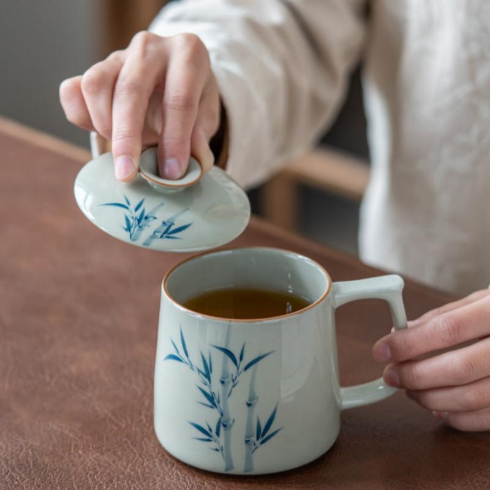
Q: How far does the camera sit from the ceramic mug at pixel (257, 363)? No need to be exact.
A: 555 mm from the camera.
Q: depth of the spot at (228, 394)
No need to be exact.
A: 559 mm, roughly.
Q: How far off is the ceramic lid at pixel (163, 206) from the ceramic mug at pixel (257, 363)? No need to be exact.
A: The distance is about 90 mm.
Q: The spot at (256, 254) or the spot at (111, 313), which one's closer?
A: That would be the spot at (256, 254).
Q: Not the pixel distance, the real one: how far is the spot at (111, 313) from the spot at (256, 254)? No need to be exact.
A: roughly 138 mm
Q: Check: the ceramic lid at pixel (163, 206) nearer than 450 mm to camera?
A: No
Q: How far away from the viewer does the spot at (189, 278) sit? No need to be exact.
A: Somewhere near 603 mm.
